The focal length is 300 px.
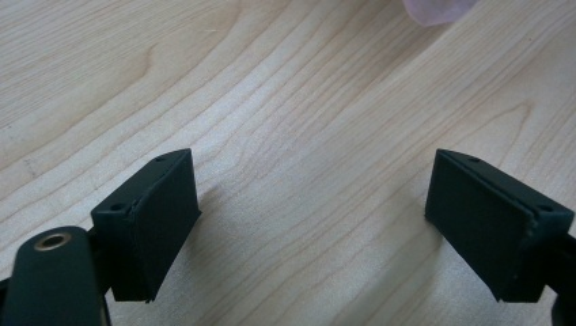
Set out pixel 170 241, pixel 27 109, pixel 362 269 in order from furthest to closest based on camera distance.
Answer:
pixel 27 109
pixel 362 269
pixel 170 241

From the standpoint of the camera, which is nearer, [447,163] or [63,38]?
[447,163]

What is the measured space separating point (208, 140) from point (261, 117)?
24 millimetres

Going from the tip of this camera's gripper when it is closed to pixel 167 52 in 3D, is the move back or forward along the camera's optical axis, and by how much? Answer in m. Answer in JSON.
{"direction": "forward", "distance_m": 0.026}

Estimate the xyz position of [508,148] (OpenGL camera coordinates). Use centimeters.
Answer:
(8.9, 0.6, -11.8)

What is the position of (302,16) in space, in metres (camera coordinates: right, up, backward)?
(0.007, 0.074, -0.149)

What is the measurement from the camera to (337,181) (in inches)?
4.41

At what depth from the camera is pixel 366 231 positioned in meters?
0.104

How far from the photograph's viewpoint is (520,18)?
149 mm

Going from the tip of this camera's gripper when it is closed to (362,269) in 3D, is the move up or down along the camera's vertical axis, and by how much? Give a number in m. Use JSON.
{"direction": "down", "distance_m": 0.028}

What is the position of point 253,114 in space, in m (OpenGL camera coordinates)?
(-0.015, 0.020, -0.125)

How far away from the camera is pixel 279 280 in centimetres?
9.7

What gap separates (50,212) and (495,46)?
20.3 cm

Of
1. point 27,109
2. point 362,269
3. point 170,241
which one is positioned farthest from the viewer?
point 27,109

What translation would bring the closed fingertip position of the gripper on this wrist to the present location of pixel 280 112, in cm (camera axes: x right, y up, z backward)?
(-1.3, 2.9, -1.2)

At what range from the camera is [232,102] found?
12.7cm

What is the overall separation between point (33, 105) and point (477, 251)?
0.173 metres

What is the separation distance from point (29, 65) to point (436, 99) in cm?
18.6

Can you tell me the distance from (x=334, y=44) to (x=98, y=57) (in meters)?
0.112

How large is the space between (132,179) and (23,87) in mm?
101

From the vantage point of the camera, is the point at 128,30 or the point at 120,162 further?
the point at 128,30

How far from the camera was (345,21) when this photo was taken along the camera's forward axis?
0.487 ft

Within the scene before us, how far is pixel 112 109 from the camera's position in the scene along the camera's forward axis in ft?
0.411

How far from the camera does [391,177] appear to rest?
0.113 meters

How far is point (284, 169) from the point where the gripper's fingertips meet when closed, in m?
0.012

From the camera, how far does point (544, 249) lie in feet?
0.206

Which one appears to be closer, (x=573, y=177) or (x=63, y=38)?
(x=573, y=177)
